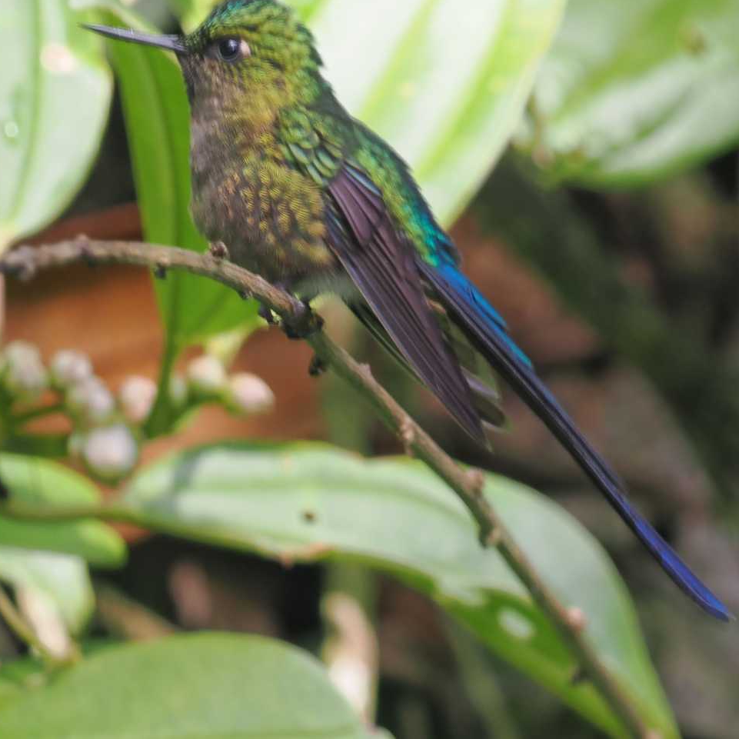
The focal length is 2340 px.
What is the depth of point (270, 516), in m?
0.455
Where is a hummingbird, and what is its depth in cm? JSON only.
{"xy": [356, 229], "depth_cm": 40.8}
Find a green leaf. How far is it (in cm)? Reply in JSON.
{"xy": [437, 3], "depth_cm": 47.7}
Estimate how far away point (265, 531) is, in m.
0.450
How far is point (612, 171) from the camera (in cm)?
55.3
